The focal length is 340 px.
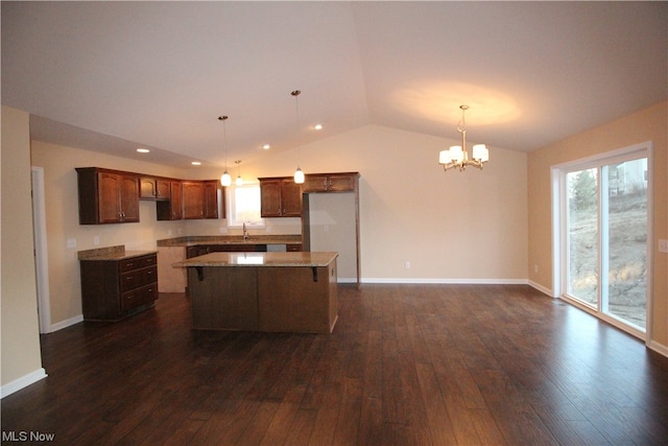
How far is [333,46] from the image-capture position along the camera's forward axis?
10.7ft

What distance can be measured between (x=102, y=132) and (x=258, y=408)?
11.2 feet

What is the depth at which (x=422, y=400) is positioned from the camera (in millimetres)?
2566

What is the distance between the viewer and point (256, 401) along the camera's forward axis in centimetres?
259

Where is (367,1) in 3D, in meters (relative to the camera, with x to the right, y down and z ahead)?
(0.26, -1.69, 2.59)

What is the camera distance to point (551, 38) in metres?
2.55

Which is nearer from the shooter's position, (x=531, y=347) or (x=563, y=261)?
(x=531, y=347)

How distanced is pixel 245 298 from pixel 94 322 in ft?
7.57

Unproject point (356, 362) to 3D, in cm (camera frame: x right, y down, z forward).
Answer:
(21, 133, 322)

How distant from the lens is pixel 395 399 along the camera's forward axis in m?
2.58

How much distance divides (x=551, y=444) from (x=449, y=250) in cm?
457

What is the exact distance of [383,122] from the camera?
6.25 metres

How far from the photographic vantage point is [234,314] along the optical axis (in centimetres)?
415

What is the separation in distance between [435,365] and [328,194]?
4.24m

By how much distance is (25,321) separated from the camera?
2.94 metres

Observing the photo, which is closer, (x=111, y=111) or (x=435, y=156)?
(x=111, y=111)

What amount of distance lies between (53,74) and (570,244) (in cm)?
651

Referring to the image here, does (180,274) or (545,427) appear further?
(180,274)

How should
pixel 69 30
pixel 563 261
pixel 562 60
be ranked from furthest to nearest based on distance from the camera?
pixel 563 261
pixel 562 60
pixel 69 30

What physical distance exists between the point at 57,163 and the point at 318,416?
455 cm

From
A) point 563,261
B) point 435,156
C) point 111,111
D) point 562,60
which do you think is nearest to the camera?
point 562,60

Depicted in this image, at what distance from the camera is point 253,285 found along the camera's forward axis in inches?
161

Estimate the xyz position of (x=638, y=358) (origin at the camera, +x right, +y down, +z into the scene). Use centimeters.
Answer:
(285, 127, 318)
